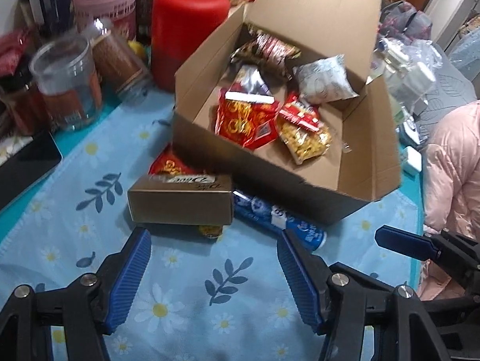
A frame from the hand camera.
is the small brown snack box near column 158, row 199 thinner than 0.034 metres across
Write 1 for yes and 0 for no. 0
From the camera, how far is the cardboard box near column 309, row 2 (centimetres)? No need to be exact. Roughly 33 centimetres.
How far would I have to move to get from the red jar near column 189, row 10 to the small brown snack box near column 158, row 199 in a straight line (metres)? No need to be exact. 0.21 metres or so.
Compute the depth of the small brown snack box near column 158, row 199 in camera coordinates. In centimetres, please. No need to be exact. Around 22 centimetres.
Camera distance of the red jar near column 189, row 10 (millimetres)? Close to 235 millimetres.
